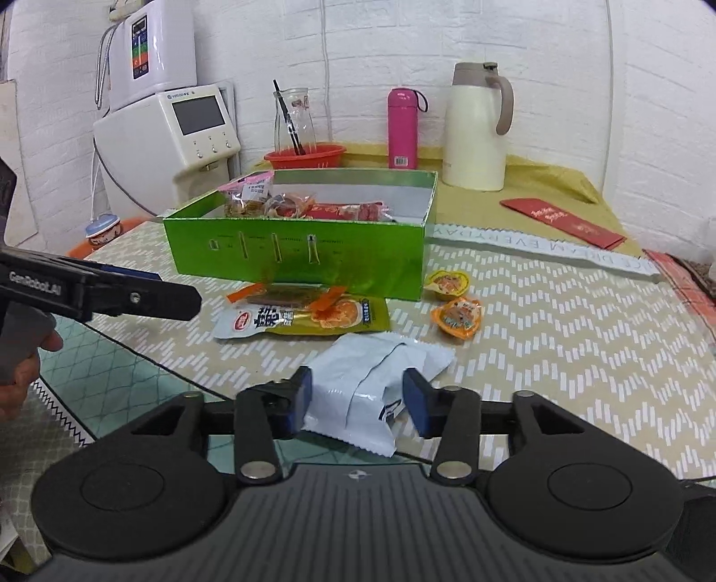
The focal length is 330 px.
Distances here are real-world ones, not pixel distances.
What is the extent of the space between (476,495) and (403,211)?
17.08 inches

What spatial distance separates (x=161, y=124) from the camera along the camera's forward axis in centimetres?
63.0

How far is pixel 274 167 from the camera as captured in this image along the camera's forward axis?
0.682 m

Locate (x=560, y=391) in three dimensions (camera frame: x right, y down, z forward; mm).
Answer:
(136, 68, 188)

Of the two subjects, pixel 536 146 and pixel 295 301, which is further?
pixel 536 146

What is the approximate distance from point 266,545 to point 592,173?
2.720 feet

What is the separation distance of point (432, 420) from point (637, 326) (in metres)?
0.282

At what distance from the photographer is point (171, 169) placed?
69.4cm

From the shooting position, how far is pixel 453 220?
0.457 meters

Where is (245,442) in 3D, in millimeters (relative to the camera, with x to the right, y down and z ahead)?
(-24, 33, 63)

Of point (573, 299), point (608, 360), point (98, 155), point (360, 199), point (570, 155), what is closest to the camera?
point (608, 360)

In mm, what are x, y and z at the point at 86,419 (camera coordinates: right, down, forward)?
(-203, 96, 172)

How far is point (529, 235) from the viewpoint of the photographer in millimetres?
401

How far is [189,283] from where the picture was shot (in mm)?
332

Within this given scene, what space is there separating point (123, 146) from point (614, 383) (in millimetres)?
1106

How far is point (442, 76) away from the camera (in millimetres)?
608

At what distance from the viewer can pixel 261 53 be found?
27.50 inches

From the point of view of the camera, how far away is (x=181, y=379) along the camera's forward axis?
0.215 meters

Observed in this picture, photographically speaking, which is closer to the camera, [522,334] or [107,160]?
[522,334]

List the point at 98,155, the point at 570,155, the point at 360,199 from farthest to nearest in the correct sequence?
the point at 98,155 → the point at 570,155 → the point at 360,199

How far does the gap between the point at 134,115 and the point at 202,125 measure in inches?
8.12

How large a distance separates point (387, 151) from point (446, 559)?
30.98 inches
